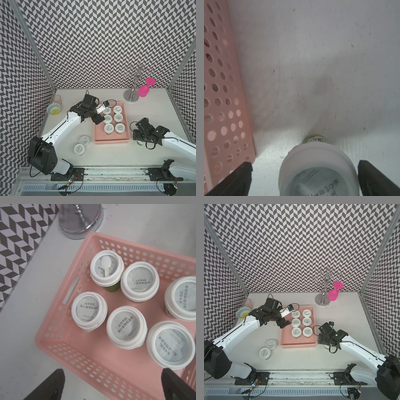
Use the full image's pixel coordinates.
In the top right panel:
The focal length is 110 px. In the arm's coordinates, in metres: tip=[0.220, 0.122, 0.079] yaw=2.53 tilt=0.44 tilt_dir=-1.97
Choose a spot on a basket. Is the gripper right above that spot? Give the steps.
Basket: at (214, 101)
Going straight down, the gripper lands at: (305, 139)
Offset right in the picture: about -0.084 m
Offset up in the picture: about 0.051 m
Picture right, in the arm's axes = (cos(yaw), sin(yaw)) = (cos(2.53), sin(2.53)) = (-0.819, 0.574)
Picture up, in the arm's axes = (-sin(yaw), cos(yaw)) = (-0.574, -0.819)
Move = offset right * picture right + offset up * picture up = -0.084 * (-0.819, 0.574) + 0.051 * (-0.574, -0.819) = (0.040, -0.090) m
Target = tip + move = (0.220, 0.122) + (0.040, -0.090) = (0.260, 0.032) m
Distance to move = sqrt(0.040^2 + (-0.090)^2) = 0.098 m
Lined up (within 0.02 m)? 0.098 >= 0.02, so no
